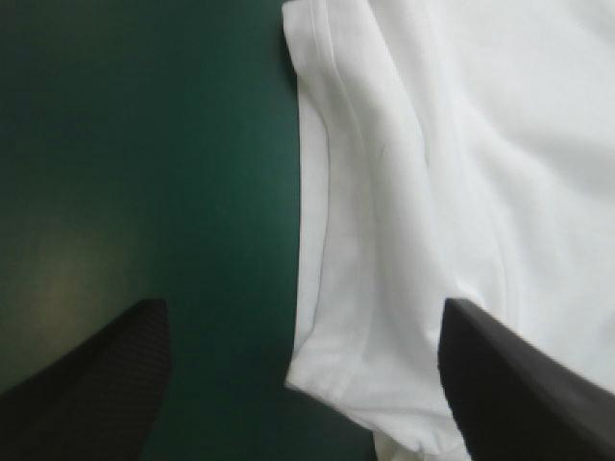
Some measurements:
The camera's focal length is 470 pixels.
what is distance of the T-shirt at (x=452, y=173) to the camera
20.1 centimeters
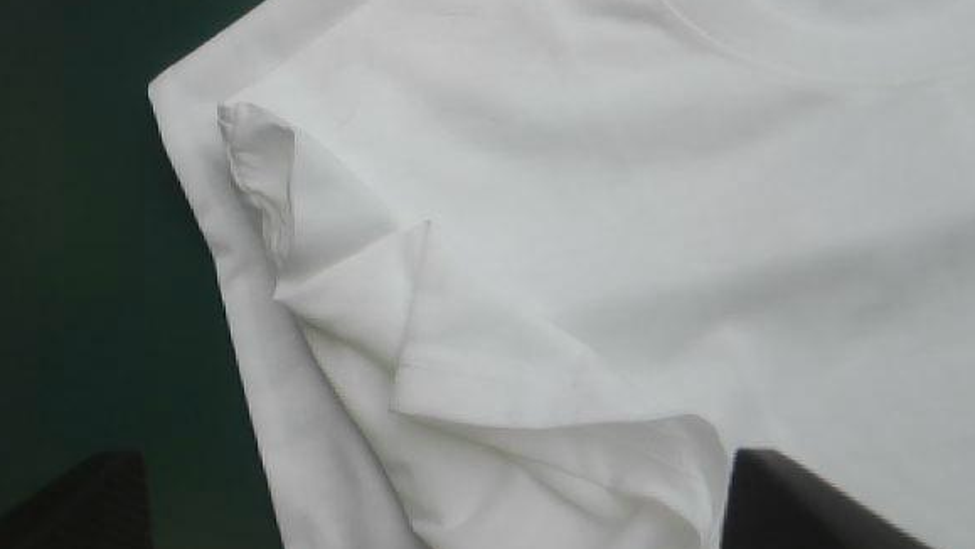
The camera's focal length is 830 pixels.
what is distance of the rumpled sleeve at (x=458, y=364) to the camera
25.1 centimeters
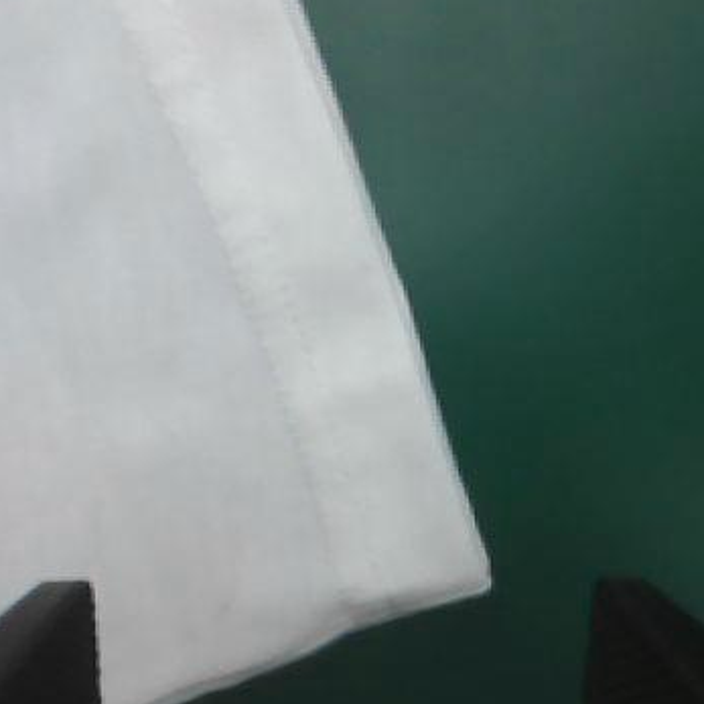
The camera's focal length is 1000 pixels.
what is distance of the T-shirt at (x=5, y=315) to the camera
15.4 centimeters
